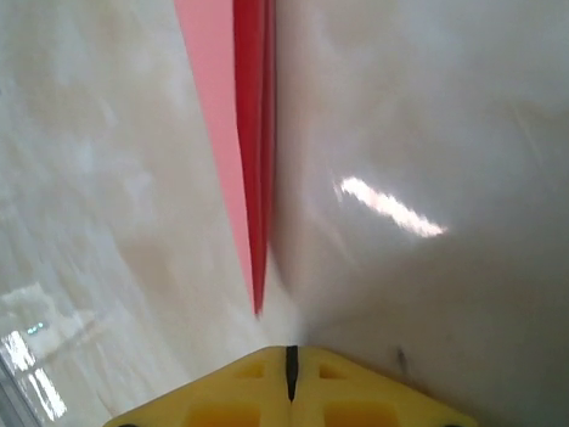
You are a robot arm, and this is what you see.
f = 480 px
how far away is point 451,267 from the camera in this shot
I need it in m. Round it. Answer in JSON. Answer: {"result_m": 0.07}
how far away is point 302,394 from the camera in this shot
I need it in m. Round it. Answer in JSON. Answer: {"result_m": 0.07}
how far away is point 270,354 from the camera in this shot
I need it in m. Round it. Answer in JSON. Answer: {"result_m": 0.09}
how far away is point 371,275 from the camera in this shot
I need it in m. Round it. Answer in JSON. Answer: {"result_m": 0.08}
how far away is point 491,170 from the camera in this shot
I need it in m. Round it. Answer in JSON. Answer: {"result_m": 0.06}
how far away is point 497,273 from the camera in this shot
I need it in m. Round it. Answer in JSON. Answer: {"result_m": 0.06}
Find the depth of point 265,422. I need it in m. Round it. Answer in JSON. Answer: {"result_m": 0.07}
